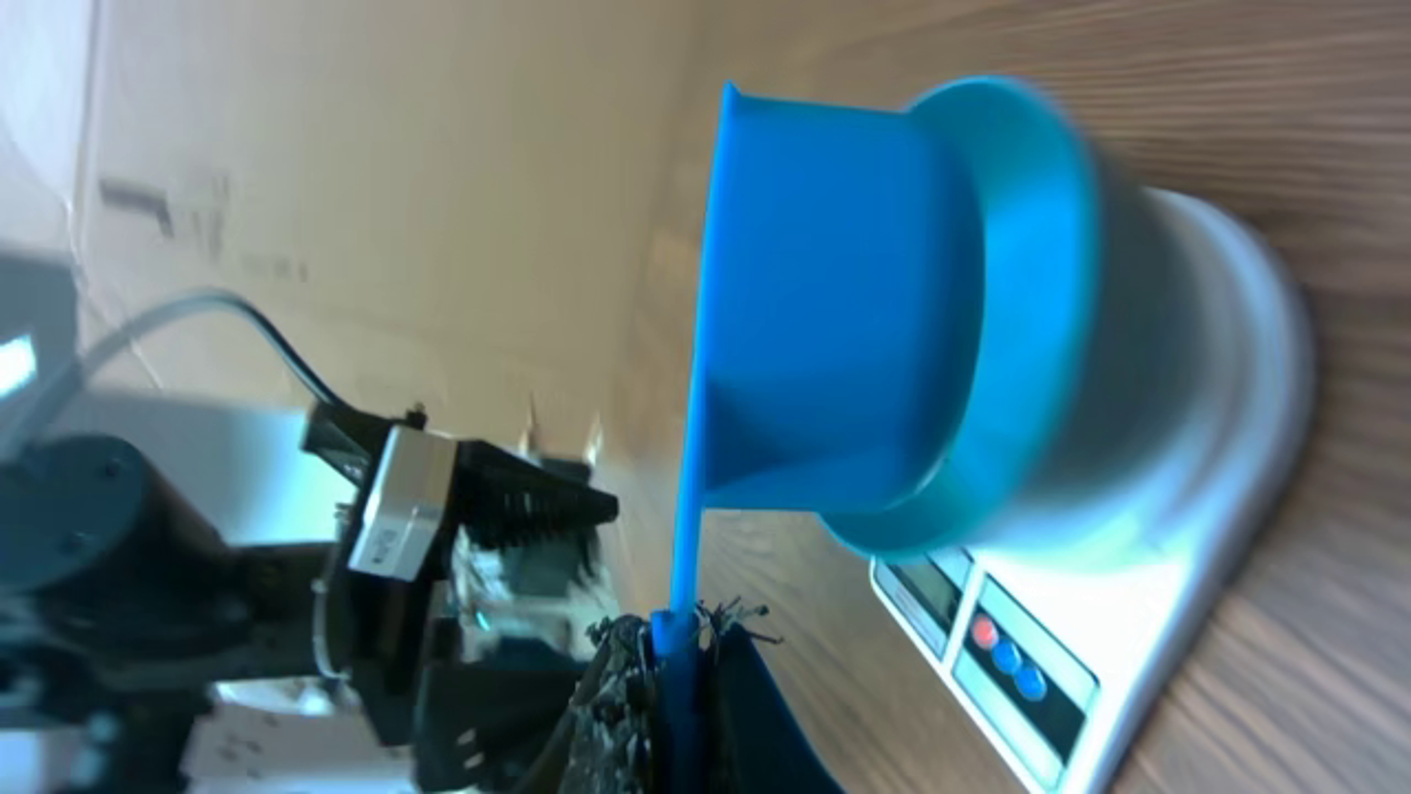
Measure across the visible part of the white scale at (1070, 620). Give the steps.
True span ≈ 20.1 cm
Opposite edges: (965, 706), (1284, 278)
Span in the image = √((1284 − 965)² + (706 − 278)²) = 534 px
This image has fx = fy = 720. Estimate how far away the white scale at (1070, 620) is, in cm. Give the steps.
Depth = focal length × true span / span in the image = 720 × 20.1 / 534 = 27.1 cm
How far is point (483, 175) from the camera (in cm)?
92.8
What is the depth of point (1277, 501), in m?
0.22
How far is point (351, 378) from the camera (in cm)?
100.4
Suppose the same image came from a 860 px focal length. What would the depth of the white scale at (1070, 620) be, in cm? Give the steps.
Depth = focal length × true span / span in the image = 860 × 20.1 / 534 = 32.4 cm
